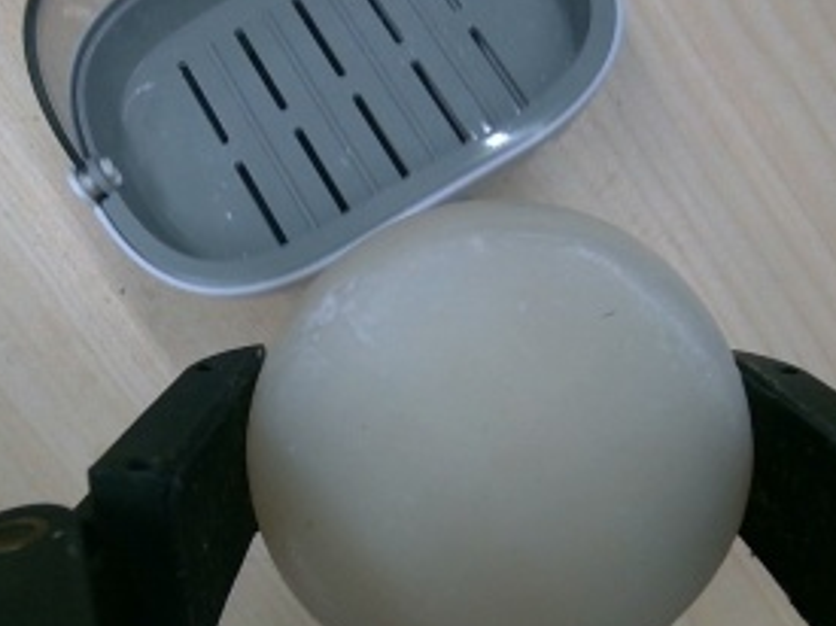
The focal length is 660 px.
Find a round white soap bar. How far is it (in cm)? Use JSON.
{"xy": [500, 451], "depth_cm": 7.7}
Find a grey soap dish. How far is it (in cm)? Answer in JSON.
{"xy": [278, 113], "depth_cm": 16.6}
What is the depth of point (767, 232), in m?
0.209
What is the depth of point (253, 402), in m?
0.083
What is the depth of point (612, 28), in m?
0.158
